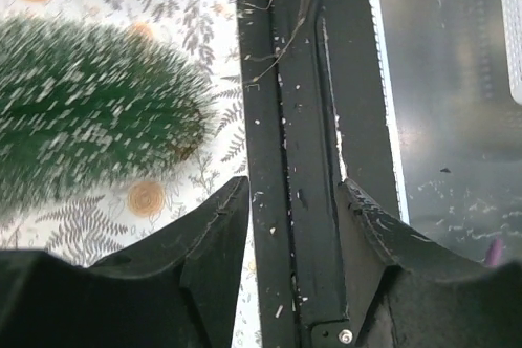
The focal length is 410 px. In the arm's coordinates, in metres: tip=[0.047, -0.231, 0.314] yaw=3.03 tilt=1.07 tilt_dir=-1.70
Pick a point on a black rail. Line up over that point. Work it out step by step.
Black rail: pixel (301, 89)
Where the gripper would land: (284, 208)
Gap right in the picture ≈ 0.017 m
Gap up in the picture ≈ 0.136 m
Picture right, in the arm's axes = (cos(yaw), sin(yaw)) = (cos(3.03), sin(3.03)) = (-0.994, 0.111)
Picture up, in the arm's axes = (-sin(yaw), cos(yaw)) = (-0.111, -0.994)
Move = gap right × picture right + gap up × picture up = 0.017 × (-0.994, 0.111) + 0.136 × (-0.111, -0.994) = (-0.032, -0.133) m
New position = tip + move = (0.047, -0.231) + (-0.032, -0.133) = (0.015, -0.364) m
Distance to move = √((-0.032)² + (-0.133)²) = 0.137 m
Lined up to begin with (within 0.02 m)? 0.137 ≥ 0.02, so no
